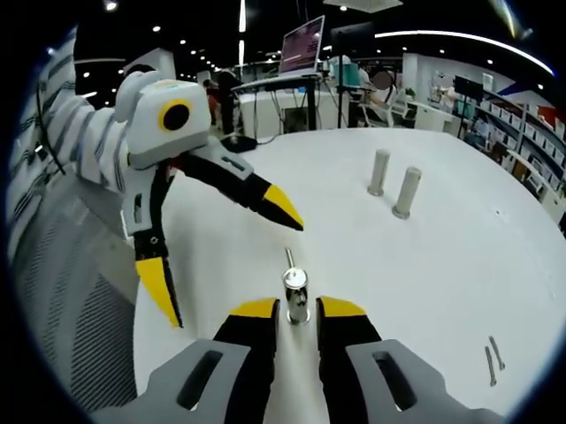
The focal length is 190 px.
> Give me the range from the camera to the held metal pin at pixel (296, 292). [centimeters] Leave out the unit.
9.2
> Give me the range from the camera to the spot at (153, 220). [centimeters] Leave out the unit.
10.6
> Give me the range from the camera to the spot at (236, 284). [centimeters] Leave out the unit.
15.8
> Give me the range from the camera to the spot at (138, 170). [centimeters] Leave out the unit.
11.3
